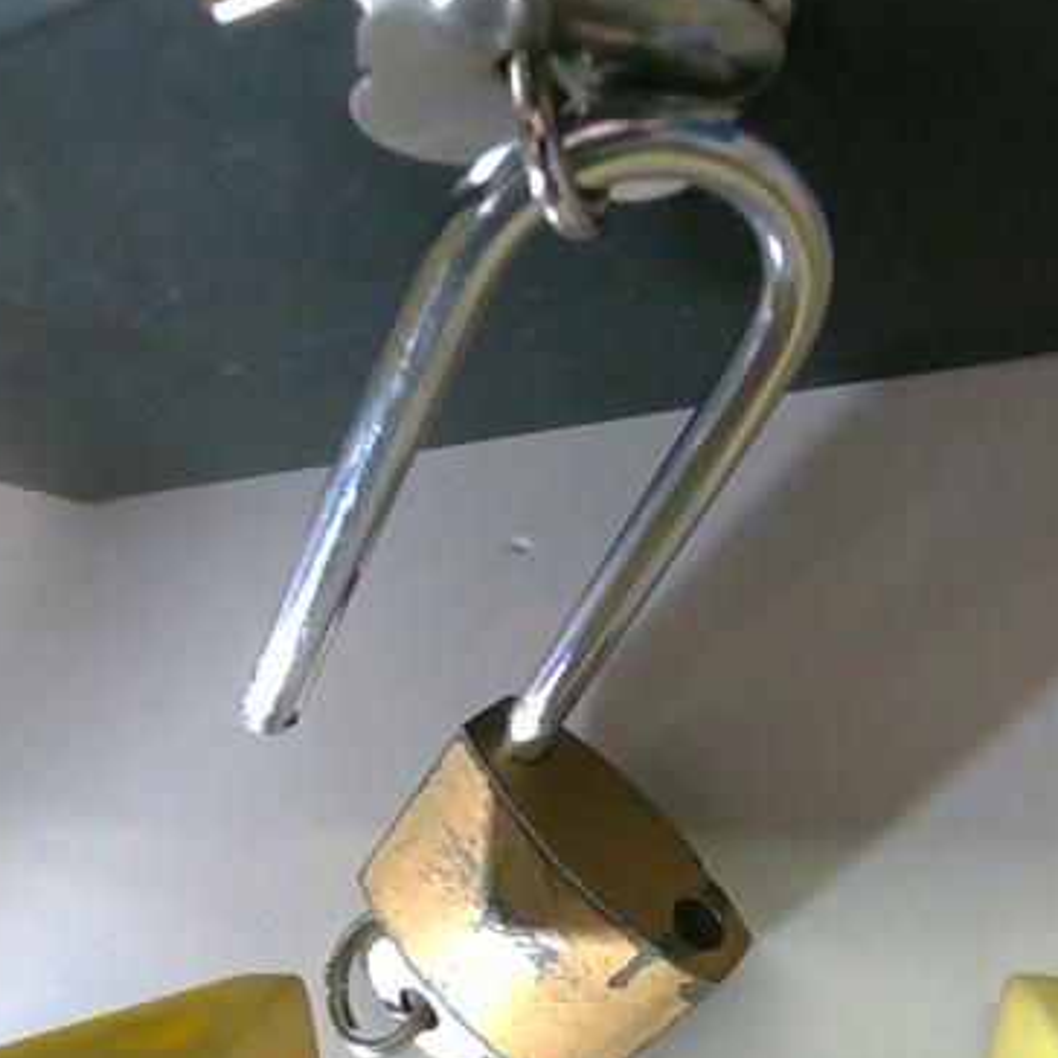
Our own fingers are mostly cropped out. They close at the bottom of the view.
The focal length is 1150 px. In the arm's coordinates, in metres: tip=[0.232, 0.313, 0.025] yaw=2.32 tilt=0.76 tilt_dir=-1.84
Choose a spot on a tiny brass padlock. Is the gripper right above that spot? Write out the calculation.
Tiny brass padlock: pixel (550, 937)
Where the gripper would land: (662, 1039)
Offset right in the picture ~ -0.005 m
Offset up in the picture ~ 0.009 m
Picture right, in the arm's axes = (cos(yaw), sin(yaw)) = (cos(2.32), sin(2.32)) = (-0.681, 0.732)
Picture up, in the arm's axes = (-sin(yaw), cos(yaw)) = (-0.732, -0.681)
Move = offset right * picture right + offset up * picture up = -0.005 * (-0.681, 0.732) + 0.009 * (-0.732, -0.681) = (-0.003, -0.010) m
Goal = tip + move = (0.232, 0.313) + (-0.003, -0.010) = (0.229, 0.303) m
Length of the move = sqrt((-0.003)**2 + (-0.010)**2) = 0.010 m
Lined up (within 0.02 m)? 0.010 < 0.02, so yes
